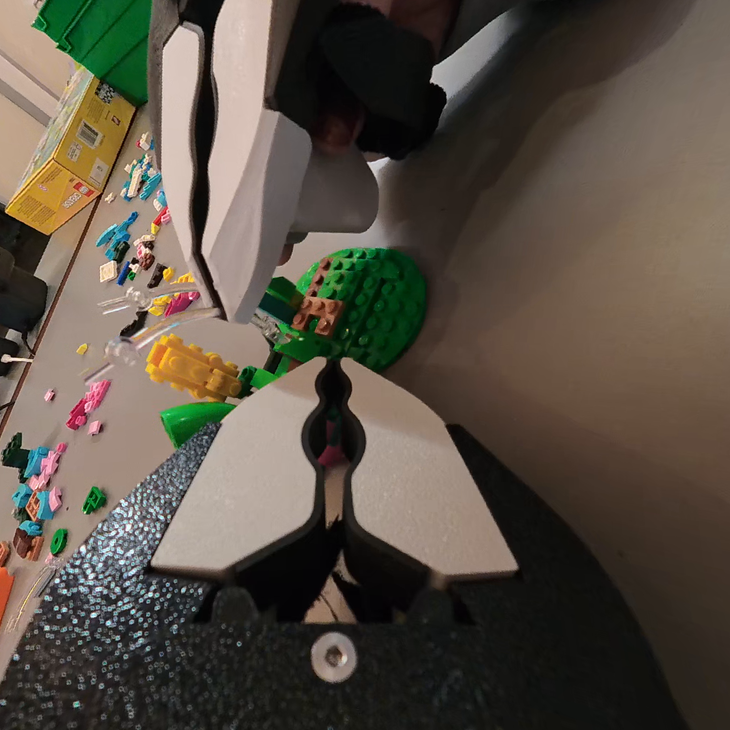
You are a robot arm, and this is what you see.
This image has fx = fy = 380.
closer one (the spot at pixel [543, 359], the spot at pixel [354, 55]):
spot at pixel [354, 55]
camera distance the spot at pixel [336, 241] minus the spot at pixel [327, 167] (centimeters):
8.0
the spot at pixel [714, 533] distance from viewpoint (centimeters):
9.2
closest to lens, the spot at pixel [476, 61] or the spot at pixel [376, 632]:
spot at pixel [376, 632]
